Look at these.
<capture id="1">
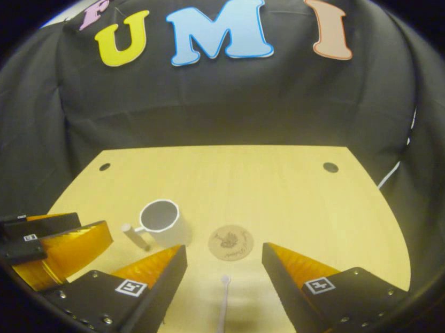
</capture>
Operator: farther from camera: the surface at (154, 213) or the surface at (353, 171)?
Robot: Looks like the surface at (353, 171).
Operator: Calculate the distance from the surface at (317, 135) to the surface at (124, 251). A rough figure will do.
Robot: 73 centimetres or so.
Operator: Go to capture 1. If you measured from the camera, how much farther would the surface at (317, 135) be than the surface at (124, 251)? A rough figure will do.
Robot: Approximately 27 centimetres.
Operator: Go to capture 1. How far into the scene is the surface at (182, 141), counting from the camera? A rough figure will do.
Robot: Close to 68 centimetres.
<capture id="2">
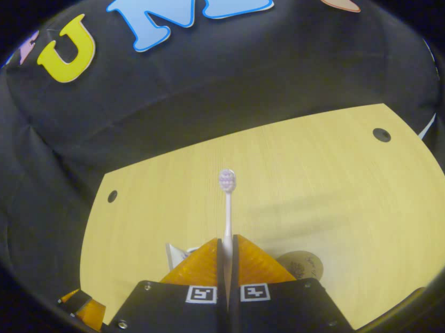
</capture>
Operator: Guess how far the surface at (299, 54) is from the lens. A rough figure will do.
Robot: 29 centimetres or so.
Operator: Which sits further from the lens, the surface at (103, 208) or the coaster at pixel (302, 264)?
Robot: The surface at (103, 208) is further.
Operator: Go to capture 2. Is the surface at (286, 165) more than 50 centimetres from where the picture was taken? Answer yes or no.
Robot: No
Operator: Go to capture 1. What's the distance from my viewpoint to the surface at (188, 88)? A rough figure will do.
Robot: Close to 53 centimetres.
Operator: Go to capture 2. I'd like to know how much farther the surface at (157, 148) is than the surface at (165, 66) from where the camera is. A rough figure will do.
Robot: Roughly 25 centimetres.
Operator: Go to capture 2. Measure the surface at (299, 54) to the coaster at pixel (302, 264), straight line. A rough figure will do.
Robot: roughly 49 centimetres
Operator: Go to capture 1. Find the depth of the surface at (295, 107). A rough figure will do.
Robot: The surface at (295, 107) sits about 51 centimetres away.
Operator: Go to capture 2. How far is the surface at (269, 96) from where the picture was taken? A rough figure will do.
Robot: It's roughly 40 centimetres from the lens.
